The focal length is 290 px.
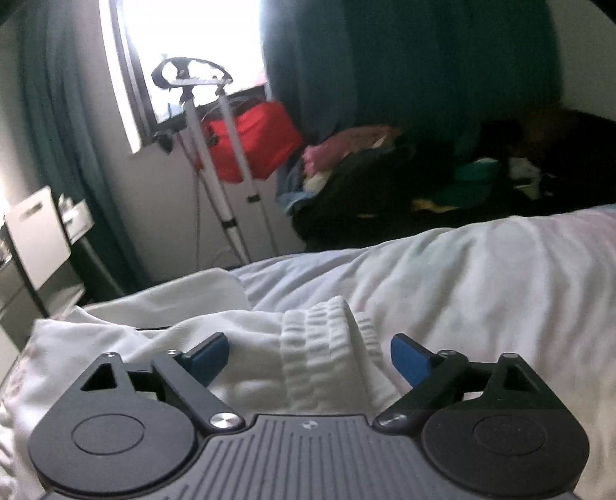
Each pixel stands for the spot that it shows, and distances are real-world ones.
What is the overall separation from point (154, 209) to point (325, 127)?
3.393ft

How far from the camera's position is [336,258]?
0.347 metres

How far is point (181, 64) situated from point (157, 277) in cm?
137.3

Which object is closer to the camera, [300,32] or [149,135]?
[300,32]

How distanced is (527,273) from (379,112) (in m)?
0.989

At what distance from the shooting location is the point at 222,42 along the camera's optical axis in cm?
100.4

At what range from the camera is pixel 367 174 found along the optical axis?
29.58 inches

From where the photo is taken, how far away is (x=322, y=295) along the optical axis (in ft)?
0.957

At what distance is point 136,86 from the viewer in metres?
1.125

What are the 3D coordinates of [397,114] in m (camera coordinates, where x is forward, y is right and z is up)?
(1.004, 0.338, 0.611)

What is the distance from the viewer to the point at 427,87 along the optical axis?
923 millimetres

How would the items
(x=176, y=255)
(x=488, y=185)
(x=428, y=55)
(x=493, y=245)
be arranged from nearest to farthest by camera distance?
(x=493, y=245) → (x=488, y=185) → (x=428, y=55) → (x=176, y=255)

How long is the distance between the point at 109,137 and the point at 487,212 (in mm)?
1846

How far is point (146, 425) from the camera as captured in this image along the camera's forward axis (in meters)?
0.050

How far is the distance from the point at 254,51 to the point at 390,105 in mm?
678

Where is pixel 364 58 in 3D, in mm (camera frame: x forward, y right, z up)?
(895, 199, 820)

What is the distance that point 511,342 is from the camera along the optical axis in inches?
7.67

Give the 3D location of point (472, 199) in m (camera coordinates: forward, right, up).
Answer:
(0.695, 0.442, 0.184)

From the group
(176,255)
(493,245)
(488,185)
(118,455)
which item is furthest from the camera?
(176,255)

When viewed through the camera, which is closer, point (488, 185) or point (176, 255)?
point (488, 185)

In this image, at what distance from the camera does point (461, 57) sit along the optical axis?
821 millimetres

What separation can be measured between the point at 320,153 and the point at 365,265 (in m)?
0.773

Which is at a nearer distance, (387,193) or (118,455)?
(118,455)
